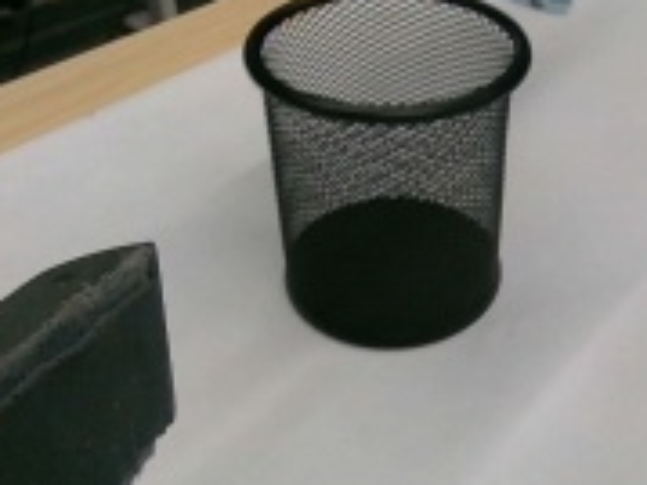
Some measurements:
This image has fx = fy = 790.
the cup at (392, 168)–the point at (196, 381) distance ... 103 millimeters
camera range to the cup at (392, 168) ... 230 millimeters
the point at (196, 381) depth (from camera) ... 277 millimeters
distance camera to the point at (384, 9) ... 280 millimeters
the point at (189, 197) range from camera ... 357 millimeters
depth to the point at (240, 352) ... 285 millimeters
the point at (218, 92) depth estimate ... 426 millimeters
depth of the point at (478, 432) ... 249 millimeters
